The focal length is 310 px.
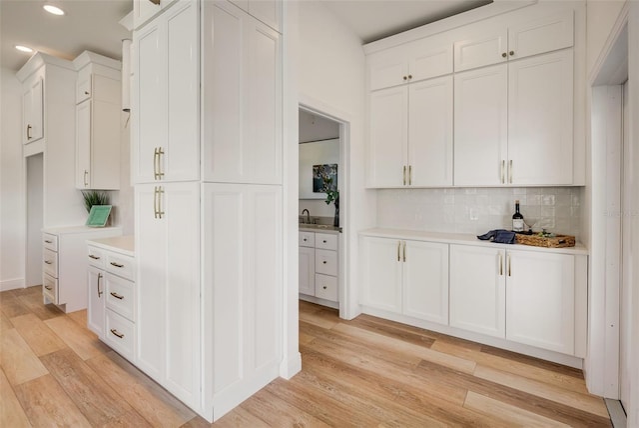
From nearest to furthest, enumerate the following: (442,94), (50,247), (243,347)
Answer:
(243,347) → (442,94) → (50,247)

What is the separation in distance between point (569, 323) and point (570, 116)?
1.58 m

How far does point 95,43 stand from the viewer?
3531mm

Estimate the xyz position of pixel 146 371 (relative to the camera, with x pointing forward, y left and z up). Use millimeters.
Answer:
(2109, 1174, -1066)

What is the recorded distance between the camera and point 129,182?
391cm

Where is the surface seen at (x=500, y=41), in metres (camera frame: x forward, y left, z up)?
(2.69, -1.57, 1.49)

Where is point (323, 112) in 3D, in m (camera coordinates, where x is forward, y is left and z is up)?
(2.80, -0.04, 0.91)

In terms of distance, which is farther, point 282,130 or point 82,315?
point 82,315

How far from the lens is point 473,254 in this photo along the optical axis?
270cm

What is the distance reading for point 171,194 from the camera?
6.10ft

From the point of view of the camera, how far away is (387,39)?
3.22 m

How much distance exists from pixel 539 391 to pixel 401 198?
2.09 meters

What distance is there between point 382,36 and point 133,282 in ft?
10.9

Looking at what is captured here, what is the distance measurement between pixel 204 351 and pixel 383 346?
62.7 inches

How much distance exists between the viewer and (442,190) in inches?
131

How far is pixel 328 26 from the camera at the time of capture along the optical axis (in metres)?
2.88

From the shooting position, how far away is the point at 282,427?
68.2 inches

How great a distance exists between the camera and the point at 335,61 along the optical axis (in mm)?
2969

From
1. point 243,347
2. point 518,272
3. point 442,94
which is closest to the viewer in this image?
point 243,347

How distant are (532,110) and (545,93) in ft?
0.48

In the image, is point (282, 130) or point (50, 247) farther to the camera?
point (50, 247)

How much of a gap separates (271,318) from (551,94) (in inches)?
109

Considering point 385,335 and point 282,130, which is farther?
point 385,335
